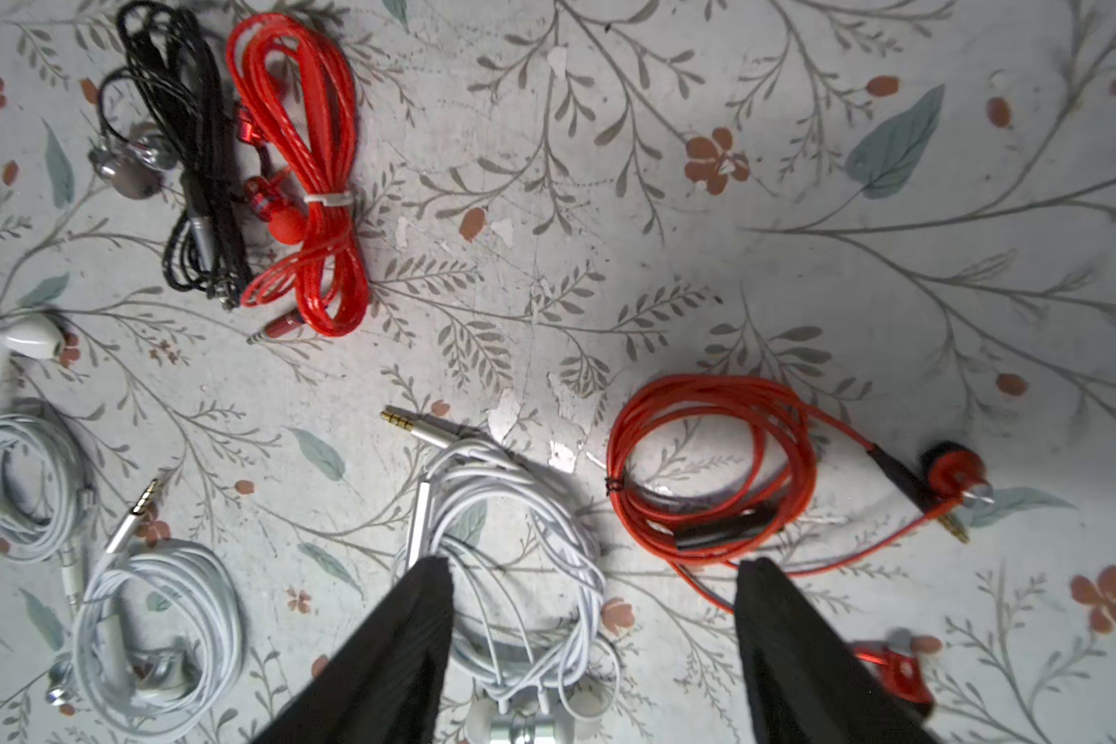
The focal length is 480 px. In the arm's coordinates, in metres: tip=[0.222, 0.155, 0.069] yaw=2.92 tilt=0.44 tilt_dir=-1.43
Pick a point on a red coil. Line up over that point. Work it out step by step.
Red coil: at (712, 460)
Spot straight below the gripper: (631, 471)
Error right in the image ≈ 0.025 m
Error up in the image ≈ 0.002 m
Image right, in the arm's axes = (cos(yaw), sin(yaw)) = (cos(2.92), sin(2.92)) = (-0.976, 0.220)
Image up, in the arm's axes = (-sin(yaw), cos(yaw)) = (-0.220, -0.976)
Move = error right × image right + error up × image up = 0.025 × (-0.976, 0.220) + 0.002 × (-0.220, -0.976) = (-0.025, 0.004) m
New position = tip + move = (0.222, 0.155) + (-0.025, 0.004) = (0.197, 0.159) m
Length of the move = √((-0.025)² + 0.004²) = 0.025 m
Lined up already (within 0.02 m)? 0.025 ≥ 0.02, so no
